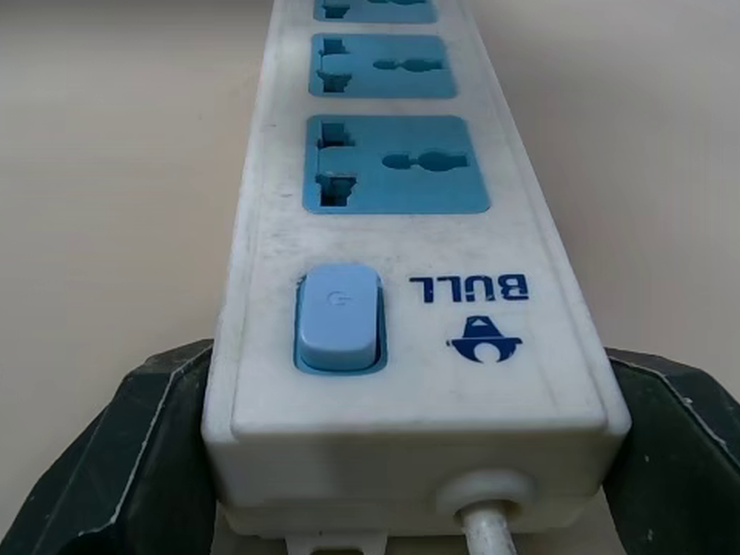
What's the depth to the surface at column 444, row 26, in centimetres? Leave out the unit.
16.1
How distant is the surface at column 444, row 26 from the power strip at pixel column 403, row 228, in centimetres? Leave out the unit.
8.6
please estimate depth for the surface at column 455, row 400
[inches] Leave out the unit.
2.9
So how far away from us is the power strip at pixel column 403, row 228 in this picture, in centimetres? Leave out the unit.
9.8
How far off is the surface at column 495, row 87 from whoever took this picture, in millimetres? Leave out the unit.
139
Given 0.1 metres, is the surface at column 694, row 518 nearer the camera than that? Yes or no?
yes
